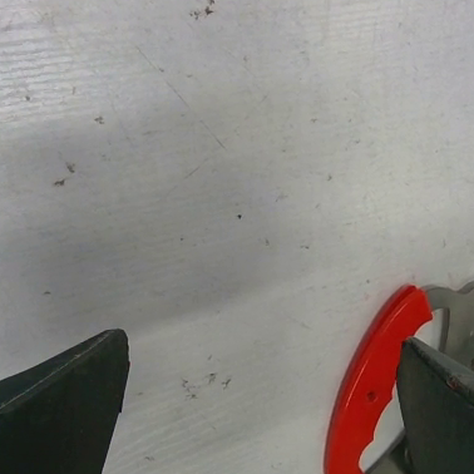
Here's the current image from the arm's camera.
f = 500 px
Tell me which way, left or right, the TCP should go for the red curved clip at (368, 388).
Right, I think.
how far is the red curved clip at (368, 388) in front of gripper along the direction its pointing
About 42 mm.
